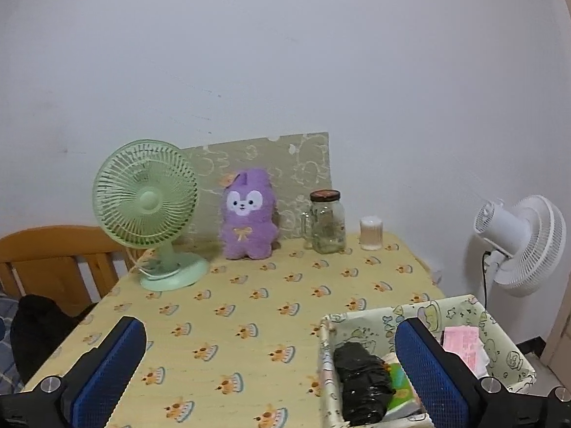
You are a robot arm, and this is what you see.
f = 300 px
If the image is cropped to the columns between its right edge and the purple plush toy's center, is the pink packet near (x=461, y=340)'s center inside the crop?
yes

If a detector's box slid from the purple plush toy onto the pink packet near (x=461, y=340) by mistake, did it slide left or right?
right

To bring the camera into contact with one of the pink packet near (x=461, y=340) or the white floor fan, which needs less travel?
the pink packet

